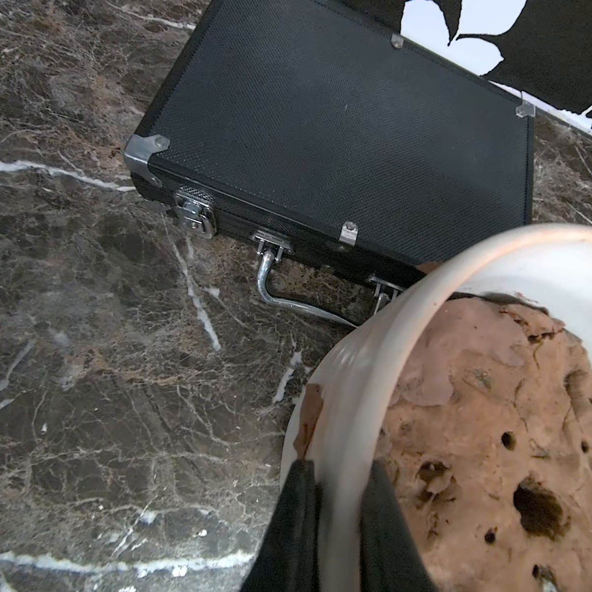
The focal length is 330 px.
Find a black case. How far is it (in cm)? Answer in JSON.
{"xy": [312, 124], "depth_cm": 24.3}
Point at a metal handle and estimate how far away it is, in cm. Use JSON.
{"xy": [292, 305], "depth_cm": 25.9}
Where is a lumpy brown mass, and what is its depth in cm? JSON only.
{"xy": [515, 453], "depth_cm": 12.8}
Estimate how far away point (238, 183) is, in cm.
21.5
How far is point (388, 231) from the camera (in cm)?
23.7
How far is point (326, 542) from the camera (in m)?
0.075
